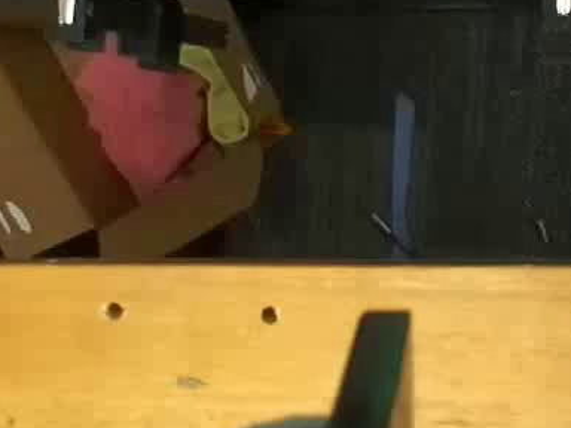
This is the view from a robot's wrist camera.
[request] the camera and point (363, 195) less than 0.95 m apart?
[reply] no
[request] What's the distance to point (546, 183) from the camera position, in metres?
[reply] Its depth is about 1.423 m.
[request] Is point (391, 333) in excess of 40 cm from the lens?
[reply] no
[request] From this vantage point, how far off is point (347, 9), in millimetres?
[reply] Maybe 1448 mm.
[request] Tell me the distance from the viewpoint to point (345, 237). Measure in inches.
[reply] It's 59.2 in away.
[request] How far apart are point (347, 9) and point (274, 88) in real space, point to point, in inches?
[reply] That's roughly 5.7 in.
